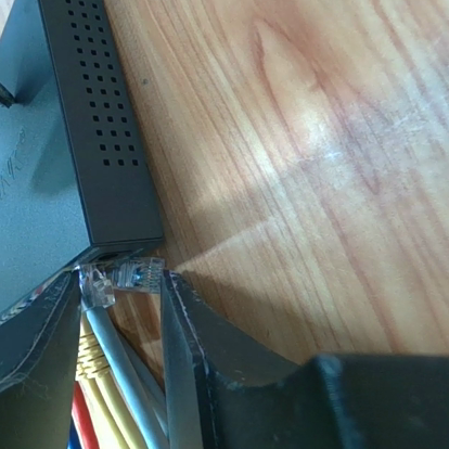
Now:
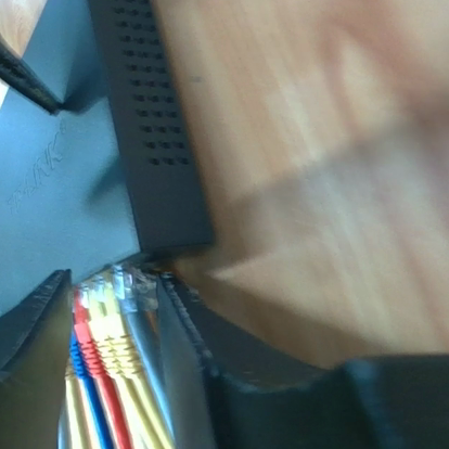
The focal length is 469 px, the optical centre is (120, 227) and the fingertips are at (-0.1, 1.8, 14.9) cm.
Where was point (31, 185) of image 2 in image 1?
out of view
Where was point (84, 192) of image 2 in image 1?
[42, 197]
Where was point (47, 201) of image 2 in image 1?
[10, 210]
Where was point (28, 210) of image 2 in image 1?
out of view
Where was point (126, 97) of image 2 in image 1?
[80, 99]
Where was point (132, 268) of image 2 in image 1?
[89, 265]
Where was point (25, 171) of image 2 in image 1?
out of view
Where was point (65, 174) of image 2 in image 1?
[25, 181]
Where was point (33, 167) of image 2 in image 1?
out of view
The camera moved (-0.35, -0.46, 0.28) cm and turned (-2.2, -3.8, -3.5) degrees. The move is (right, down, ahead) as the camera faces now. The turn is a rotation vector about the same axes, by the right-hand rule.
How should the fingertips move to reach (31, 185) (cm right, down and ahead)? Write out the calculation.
In image 1: out of view, so can't triangulate
Estimated depth ≈ 19.5 cm
Right of the camera = (x - centre x) * depth / focal length = (31 - 120) * 19.5 / 469 = -3.7 cm
Down from the camera = (y - centre y) * depth / focal length = (185 - 227) * 19.5 / 469 = -1.7 cm
Offset = (right, down, depth) - fingertips = (-3.7, -1.7, 19.5) - (-0.1, 1.8, 14.9) = (-3.6, -3.5, 4.6) cm
Between the fingers? no
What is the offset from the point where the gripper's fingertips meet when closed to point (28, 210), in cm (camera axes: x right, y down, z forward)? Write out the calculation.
In image 1: out of view, so can't triangulate
Estimated depth ≈ 20.1 cm
Right of the camera = (x - centre x) * depth / focal length = (28 - 120) * 20.1 / 469 = -3.9 cm
Down from the camera = (y - centre y) * depth / focal length = (210 - 227) * 20.1 / 469 = -0.7 cm
Offset = (right, down, depth) - fingertips = (-3.9, -0.7, 20.1) - (-0.1, 1.8, 14.9) = (-3.8, -2.5, 5.2) cm
Between the fingers? no
